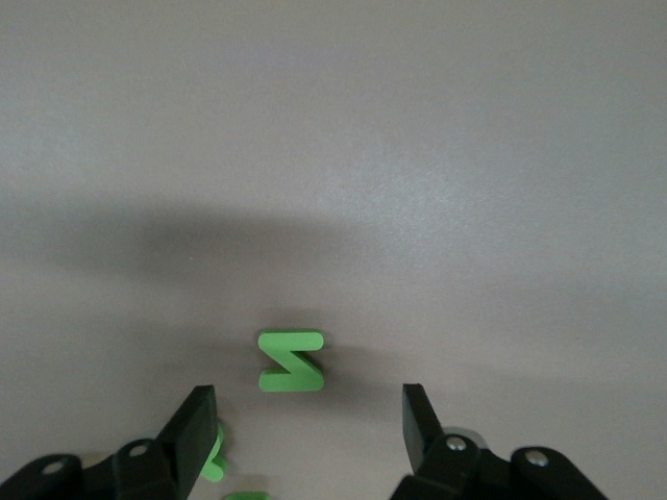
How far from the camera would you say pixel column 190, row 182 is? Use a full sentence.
The camera sees pixel column 190, row 182 at a depth of 19.6 cm.
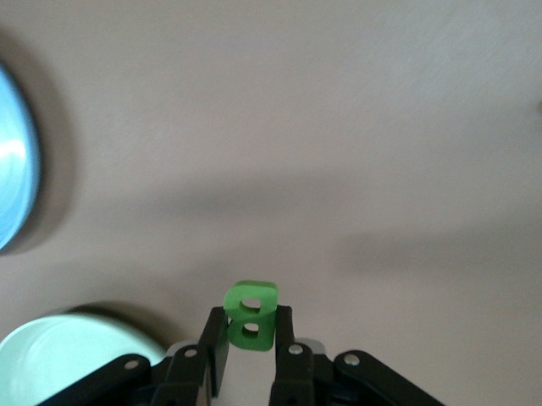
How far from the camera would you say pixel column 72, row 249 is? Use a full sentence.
The camera sees pixel column 72, row 249 at a depth of 27.7 cm.
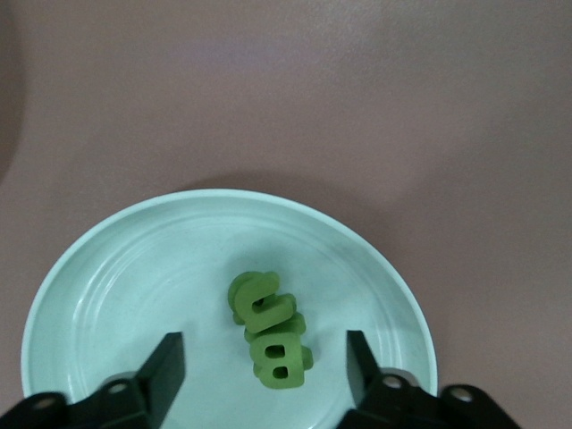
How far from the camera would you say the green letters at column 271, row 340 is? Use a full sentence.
The camera sees the green letters at column 271, row 340 at a depth of 16.4 cm.
